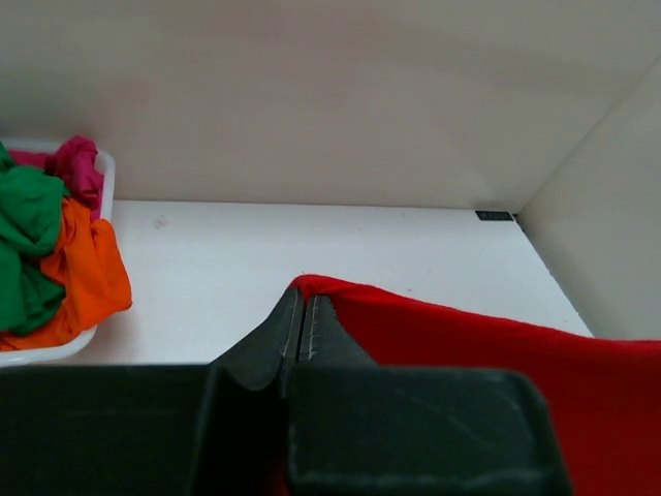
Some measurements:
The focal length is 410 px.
1. Quick one: depth of the point at (372, 81)? Reply in plain English.
Close to 64.7 centimeters.
2. the point at (489, 146) or the point at (499, 32) nearer to camera
Reply in plain English.
It looks like the point at (499, 32) is nearer.
3. Give me the depth of the point at (350, 74). Reply in plain English.
That's 63.0 centimeters.
4. Depth to the point at (412, 177), please. Reply in plain English.
The point at (412, 177) sits about 84.6 centimeters away.
5. In this picture, how far from the camera is the point at (458, 30)? Reply in plain English.
Roughly 61.1 centimeters from the viewpoint.
6. Estimate, in the real 3D scene, the distance from the point at (489, 146) to the point at (350, 74). Reply in plain English.
About 36.1 centimeters, straight-line.
